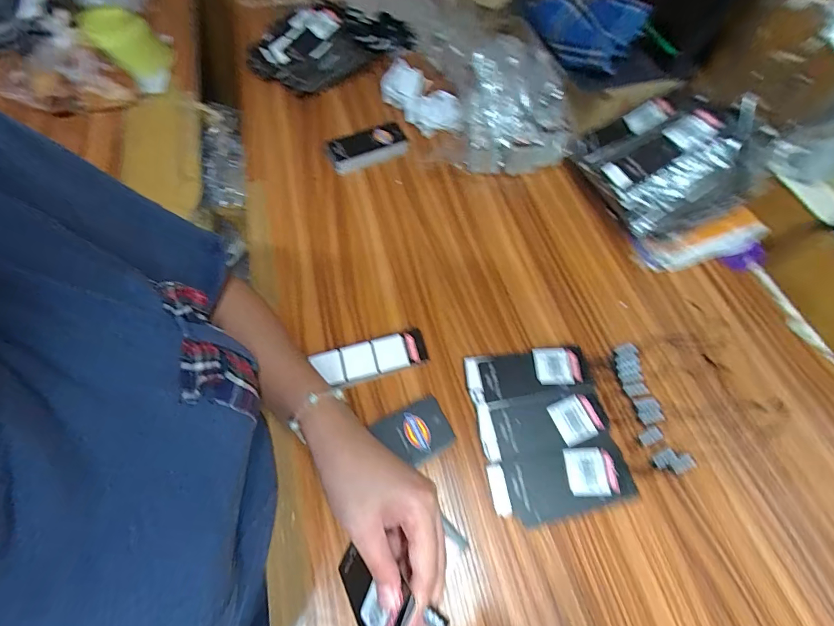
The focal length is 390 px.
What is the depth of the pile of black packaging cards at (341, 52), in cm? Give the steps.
Edges: (256, 75), (387, 13)
True size ≈ 23.5 cm
Size in pixels = √((387 - 256)² + (75 - 13)²) = 145 px
Distance from the camera = focal length · true size / size in pixels = 390 · 23.5 / 145 = 63.2 cm
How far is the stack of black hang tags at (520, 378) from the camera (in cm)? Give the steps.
Edges: (465, 382), (588, 366)
True size ≈ 12.6 cm
Size in pixels = √((588 - 465)² + (382 - 366)²) = 124 px
Distance from the camera = focal length · true size / size in pixels = 390 · 12.6 / 124 = 39.6 cm
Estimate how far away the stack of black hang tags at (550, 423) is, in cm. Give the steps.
Edges: (479, 436), (608, 418)
True size ≈ 12.5 cm
Size in pixels = √((608 - 479)² + (436 - 418)²) = 130 px
Distance from the camera = focal length · true size / size in pixels = 390 · 12.5 / 130 = 37.5 cm
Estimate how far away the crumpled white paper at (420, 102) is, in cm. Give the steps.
Edges: (383, 74), (459, 130)
True size ≈ 14.1 cm
Size in pixels = √((459 - 383)² + (130 - 74)²) = 94 px
Distance from the camera = focal length · true size / size in pixels = 390 · 14.1 / 94 = 58.5 cm
